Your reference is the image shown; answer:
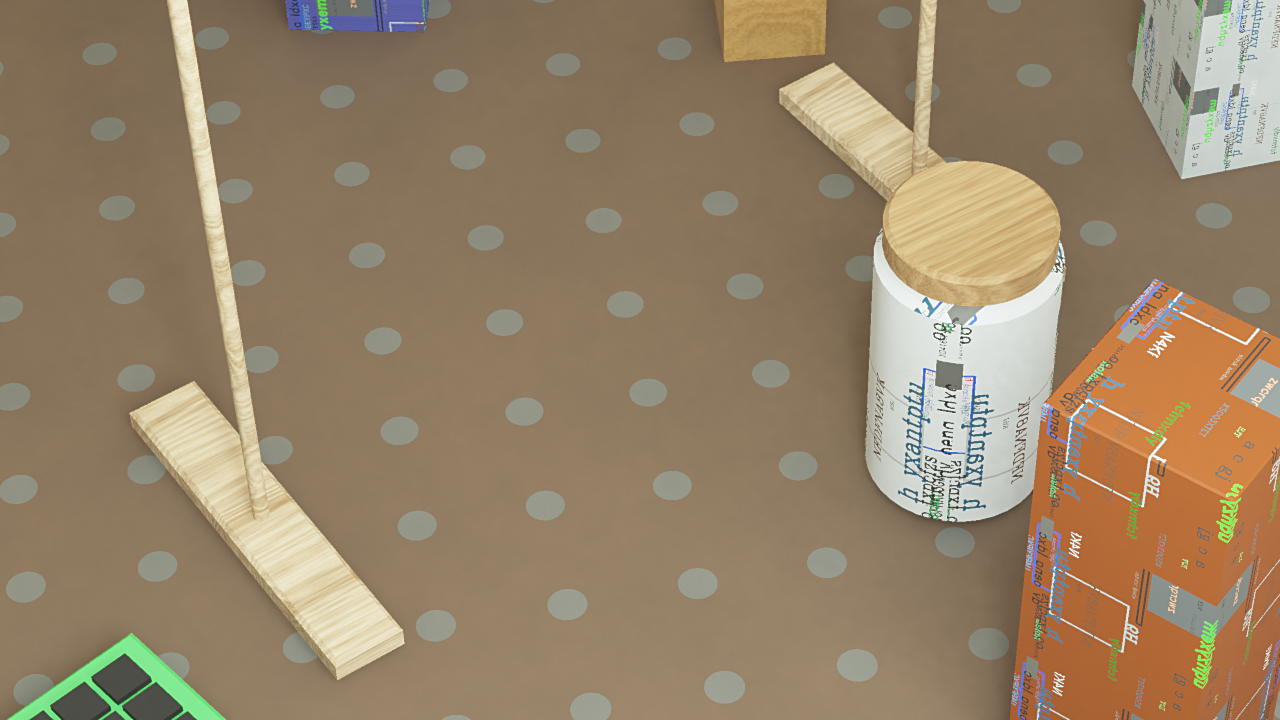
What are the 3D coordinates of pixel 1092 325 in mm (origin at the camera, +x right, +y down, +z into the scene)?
(188, -14, 1352)

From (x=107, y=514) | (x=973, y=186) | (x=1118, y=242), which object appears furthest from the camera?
(x=1118, y=242)

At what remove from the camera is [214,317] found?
1366mm

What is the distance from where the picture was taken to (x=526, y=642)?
4.083ft

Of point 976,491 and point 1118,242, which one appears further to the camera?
point 1118,242

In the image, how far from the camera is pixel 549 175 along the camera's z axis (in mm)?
1421

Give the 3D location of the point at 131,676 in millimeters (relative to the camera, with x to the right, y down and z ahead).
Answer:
(-190, 118, 1216)

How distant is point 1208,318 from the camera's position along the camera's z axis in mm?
1076

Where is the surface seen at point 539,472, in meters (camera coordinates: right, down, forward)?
(-0.040, 0.045, 1.303)

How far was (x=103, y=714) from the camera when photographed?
47.51 inches

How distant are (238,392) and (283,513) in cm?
7.5

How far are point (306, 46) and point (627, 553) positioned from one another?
0.336 m

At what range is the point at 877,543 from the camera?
1.274 meters

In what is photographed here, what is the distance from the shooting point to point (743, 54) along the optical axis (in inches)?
57.75

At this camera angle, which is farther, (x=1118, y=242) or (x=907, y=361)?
(x=1118, y=242)

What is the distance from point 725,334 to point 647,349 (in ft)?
0.110

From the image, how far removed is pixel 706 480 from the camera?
4.260ft

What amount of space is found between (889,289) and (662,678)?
17.1 cm

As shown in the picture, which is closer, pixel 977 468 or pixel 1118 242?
pixel 977 468

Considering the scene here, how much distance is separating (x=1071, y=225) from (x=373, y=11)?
333mm

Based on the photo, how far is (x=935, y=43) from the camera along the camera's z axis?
1.475 metres

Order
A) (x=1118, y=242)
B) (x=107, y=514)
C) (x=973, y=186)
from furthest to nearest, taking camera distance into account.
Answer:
1. (x=1118, y=242)
2. (x=107, y=514)
3. (x=973, y=186)

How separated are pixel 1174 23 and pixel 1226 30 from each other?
0.034 metres
